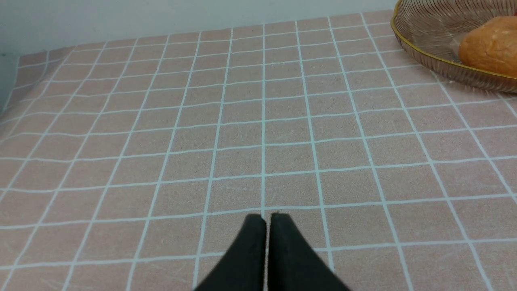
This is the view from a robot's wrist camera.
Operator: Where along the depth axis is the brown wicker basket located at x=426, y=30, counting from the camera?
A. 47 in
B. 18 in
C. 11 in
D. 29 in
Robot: B
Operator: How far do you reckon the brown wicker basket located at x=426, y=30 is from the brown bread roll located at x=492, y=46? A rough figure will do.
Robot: 5 in.
